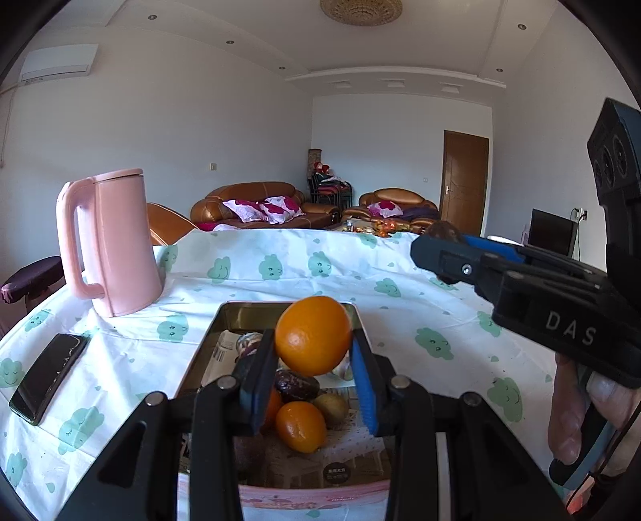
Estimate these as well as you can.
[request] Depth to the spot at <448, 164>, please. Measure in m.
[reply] 3.570
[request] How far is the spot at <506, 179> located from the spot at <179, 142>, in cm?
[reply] 447.0
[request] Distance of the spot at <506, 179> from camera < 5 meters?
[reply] yes
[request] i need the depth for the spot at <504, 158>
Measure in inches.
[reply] 104.6
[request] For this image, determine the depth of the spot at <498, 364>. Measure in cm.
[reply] 21.7
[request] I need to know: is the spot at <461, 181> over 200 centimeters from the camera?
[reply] yes
